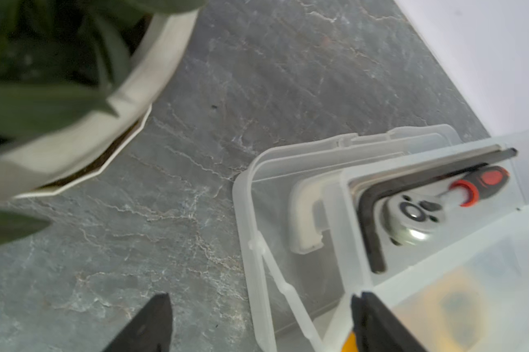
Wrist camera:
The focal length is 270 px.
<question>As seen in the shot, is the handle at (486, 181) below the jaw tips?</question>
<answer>No.</answer>
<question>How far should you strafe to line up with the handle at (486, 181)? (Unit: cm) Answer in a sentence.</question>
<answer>The arm's lateral step to align the jaws with the handle at (486, 181) is 16.1cm to the right.</answer>
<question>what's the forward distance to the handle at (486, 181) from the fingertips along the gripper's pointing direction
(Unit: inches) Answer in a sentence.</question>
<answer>In the gripper's forward direction, the gap from the tips to the handle at (486, 181) measures 4.0in.</answer>
